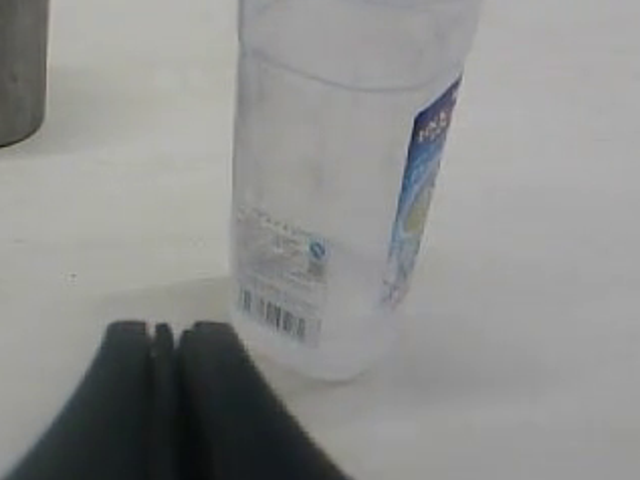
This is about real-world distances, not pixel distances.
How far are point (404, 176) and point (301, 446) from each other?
226mm

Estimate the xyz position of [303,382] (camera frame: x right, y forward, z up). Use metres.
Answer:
(-0.006, 0.376, -0.053)

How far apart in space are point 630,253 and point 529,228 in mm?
43

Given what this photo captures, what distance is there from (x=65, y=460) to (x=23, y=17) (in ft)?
1.299

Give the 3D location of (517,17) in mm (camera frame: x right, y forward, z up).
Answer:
(126, 658, 144)

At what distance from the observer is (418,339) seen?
0.401 metres

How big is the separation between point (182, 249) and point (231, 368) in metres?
0.331

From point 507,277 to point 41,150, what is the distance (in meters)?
0.228

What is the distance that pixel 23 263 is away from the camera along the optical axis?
1.344 ft

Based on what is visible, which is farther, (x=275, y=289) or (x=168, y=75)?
(x=168, y=75)

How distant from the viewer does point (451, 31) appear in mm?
276

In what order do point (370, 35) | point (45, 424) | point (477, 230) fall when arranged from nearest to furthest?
point (370, 35), point (45, 424), point (477, 230)

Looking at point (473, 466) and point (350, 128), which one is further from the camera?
point (473, 466)

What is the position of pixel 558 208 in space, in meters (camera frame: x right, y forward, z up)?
(0.110, 0.485, 0.015)

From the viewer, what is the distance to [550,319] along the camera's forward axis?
1.377 feet

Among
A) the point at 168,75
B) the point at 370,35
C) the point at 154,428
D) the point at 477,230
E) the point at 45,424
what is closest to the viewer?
the point at 154,428

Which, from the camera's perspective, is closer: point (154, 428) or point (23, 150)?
point (154, 428)

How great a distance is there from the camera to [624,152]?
1.743 feet

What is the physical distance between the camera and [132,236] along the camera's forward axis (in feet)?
1.416

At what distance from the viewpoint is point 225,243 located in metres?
0.435

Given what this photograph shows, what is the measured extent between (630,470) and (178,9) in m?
0.399

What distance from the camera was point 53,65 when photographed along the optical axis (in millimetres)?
550

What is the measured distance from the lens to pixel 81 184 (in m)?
0.459
